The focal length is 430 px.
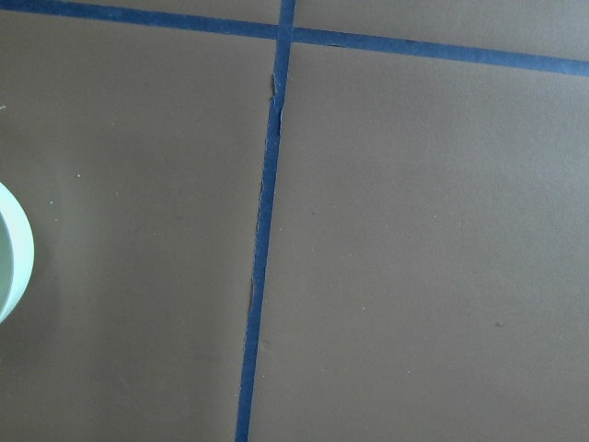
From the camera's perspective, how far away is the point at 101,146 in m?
0.305

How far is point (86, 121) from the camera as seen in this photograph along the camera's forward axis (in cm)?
30.3

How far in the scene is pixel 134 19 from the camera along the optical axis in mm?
295

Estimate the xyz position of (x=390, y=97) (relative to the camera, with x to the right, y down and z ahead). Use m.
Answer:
(0.067, -0.087, 0.302)

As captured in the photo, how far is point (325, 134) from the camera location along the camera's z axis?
1.001ft

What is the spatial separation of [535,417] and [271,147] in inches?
11.43

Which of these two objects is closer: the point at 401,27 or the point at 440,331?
the point at 401,27

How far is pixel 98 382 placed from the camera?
325mm

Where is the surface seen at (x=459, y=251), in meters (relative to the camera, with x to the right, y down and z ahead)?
(0.121, 0.024, 0.315)

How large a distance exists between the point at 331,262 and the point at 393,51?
0.157 metres

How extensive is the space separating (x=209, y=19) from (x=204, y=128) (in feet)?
0.244

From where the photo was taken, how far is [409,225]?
0.313 meters

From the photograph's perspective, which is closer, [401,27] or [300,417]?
[401,27]

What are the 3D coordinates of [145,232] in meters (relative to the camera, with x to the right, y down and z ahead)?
(-0.110, 0.009, 0.312)

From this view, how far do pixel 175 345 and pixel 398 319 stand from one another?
0.556 feet

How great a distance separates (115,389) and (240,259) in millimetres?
140

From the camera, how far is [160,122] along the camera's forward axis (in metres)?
0.303

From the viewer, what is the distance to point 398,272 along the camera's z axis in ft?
1.039

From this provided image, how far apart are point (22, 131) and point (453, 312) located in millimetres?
342

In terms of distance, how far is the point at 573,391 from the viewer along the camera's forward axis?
1.076 ft

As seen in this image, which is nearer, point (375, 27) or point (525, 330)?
point (375, 27)
